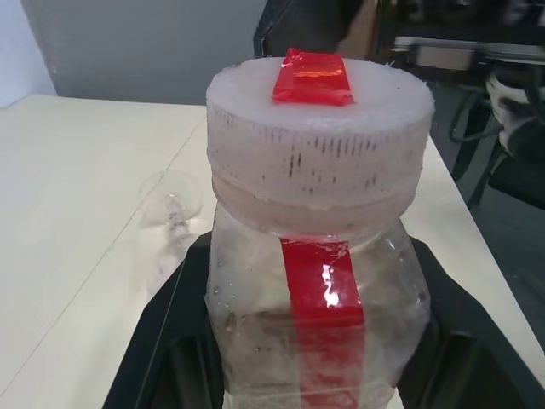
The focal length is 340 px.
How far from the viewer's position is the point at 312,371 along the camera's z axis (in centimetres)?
6.2

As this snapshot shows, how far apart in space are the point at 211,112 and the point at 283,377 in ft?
0.17

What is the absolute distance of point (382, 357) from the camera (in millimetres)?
62

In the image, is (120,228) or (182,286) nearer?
(182,286)

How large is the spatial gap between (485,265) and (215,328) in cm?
34.1

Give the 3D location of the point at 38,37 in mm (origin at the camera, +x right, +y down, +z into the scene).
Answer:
(-514, -368, 718)

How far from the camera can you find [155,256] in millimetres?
331

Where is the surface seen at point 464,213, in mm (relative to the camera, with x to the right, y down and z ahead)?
(215, 8, 384)

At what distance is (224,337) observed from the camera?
6.1 cm

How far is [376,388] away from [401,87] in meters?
0.06

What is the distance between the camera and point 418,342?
6.2 cm

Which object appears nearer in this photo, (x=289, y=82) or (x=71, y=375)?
(x=289, y=82)

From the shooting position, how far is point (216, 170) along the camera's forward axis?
6.2 centimetres

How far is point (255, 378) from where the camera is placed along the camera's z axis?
0.06m

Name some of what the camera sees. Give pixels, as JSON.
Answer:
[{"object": "wine glass", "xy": [170, 196]}]

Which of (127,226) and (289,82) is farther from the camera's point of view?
(127,226)

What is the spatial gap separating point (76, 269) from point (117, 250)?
0.04 metres

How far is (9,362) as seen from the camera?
252 millimetres
